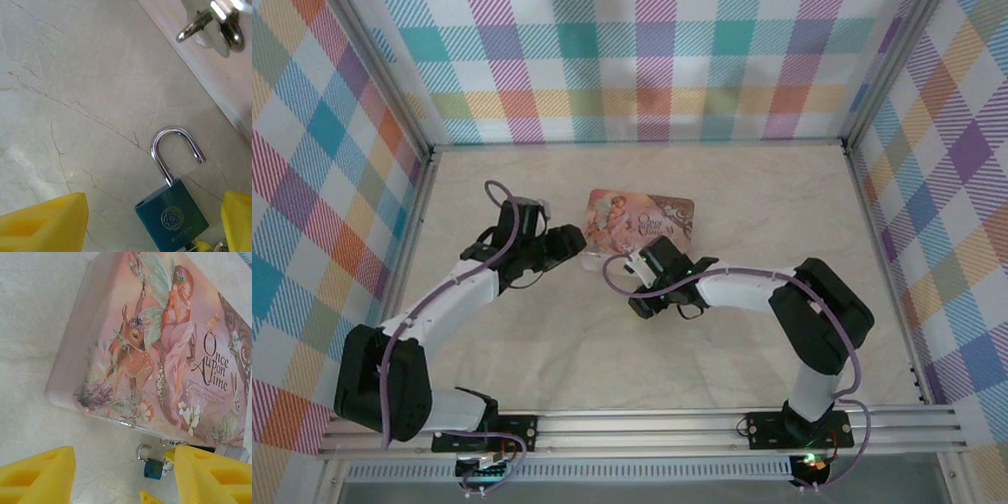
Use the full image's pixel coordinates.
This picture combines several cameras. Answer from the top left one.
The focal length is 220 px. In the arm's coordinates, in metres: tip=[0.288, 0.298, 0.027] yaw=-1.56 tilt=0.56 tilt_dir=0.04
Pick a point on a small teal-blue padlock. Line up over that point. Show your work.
Small teal-blue padlock: pixel (172, 222)
Spot straight below the gripper: (154, 200)
Error right in the picture ≈ 0.008 m
Error up in the picture ≈ -0.010 m
Picture right, in the arm's axes = (cos(yaw), sin(yaw)) = (cos(-1.56), sin(-1.56)) = (0.011, -1.000)
Picture up, in the arm's axes = (-sin(yaw), cos(yaw)) = (1.000, 0.011)
Move = error right × picture right + error up × picture up = 0.008 × (0.011, -1.000) + (-0.010) × (1.000, 0.011) = (-0.010, -0.008) m
Goal = tip + move = (0.288, 0.298) + (-0.010, -0.008) = (0.278, 0.290) m
Length of the move = √((-0.010)² + (-0.008)²) = 0.013 m
Lined up already (within 0.02 m)? 0.013 < 0.02, so yes
